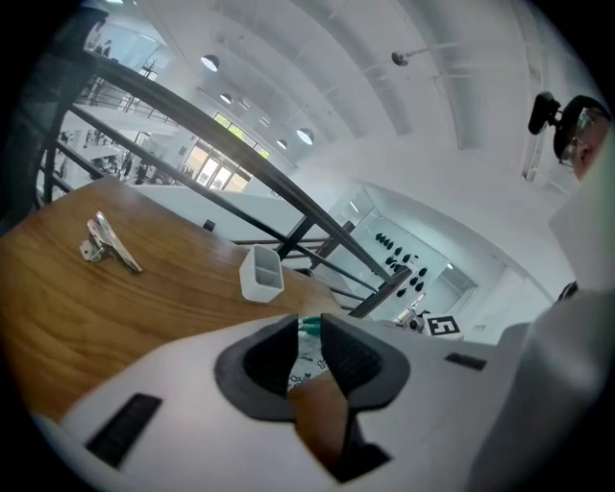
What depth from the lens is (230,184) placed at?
20.612ft

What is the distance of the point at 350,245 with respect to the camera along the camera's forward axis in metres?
0.911

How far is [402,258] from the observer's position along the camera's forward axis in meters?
3.451

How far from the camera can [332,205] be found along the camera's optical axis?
12.018 feet

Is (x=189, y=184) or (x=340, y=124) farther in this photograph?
(x=340, y=124)

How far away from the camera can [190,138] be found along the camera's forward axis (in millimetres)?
4447

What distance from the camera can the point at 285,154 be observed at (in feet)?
18.454

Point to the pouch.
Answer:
[305, 361]

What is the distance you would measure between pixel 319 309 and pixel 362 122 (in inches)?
181.50

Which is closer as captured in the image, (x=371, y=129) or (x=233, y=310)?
(x=233, y=310)

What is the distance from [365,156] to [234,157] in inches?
148.23

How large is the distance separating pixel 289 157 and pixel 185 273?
22.130ft

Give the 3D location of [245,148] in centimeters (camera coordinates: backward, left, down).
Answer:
(-42.1, 21.6, -32.5)

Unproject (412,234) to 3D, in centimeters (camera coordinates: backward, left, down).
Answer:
(-348.9, -287.7, -22.4)

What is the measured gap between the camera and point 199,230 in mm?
380

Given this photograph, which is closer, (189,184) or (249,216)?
(189,184)

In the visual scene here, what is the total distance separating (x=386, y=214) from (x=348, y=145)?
253.6cm

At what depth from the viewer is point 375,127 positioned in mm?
2974
